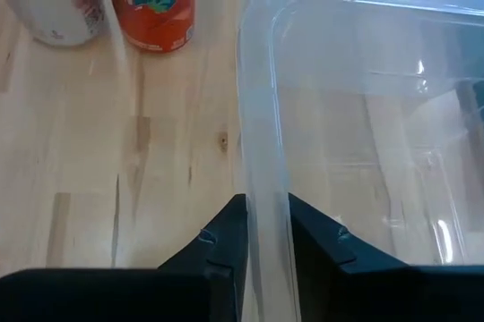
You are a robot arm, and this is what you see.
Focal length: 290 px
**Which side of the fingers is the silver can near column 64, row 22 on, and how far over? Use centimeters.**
14.5 cm to the left

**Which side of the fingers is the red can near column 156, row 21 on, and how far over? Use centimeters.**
7.4 cm to the left

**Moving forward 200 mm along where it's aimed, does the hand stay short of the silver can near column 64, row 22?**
no

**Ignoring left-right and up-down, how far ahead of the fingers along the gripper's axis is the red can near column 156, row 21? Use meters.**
about 0.144 m

